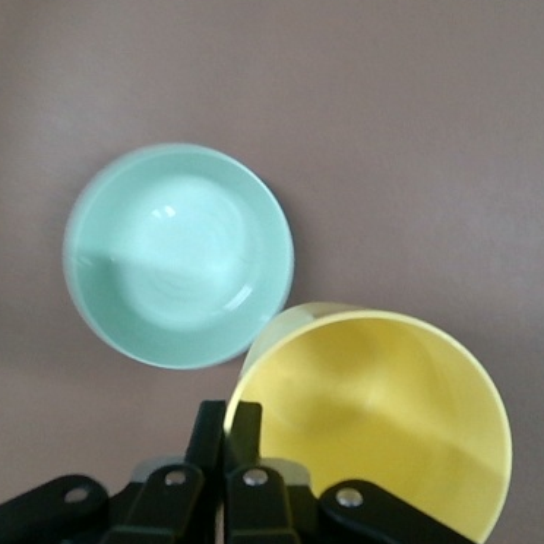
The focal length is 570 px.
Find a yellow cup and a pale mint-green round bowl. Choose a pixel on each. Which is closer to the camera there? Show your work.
Yellow cup: at (372, 395), depth ≈ 21.9 cm
Pale mint-green round bowl: at (177, 256), depth ≈ 34.6 cm
Depths: 21.9 < 34.6
Closer to the camera: yellow cup
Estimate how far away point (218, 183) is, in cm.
33.9
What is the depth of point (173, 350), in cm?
32.4
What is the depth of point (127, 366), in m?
0.349
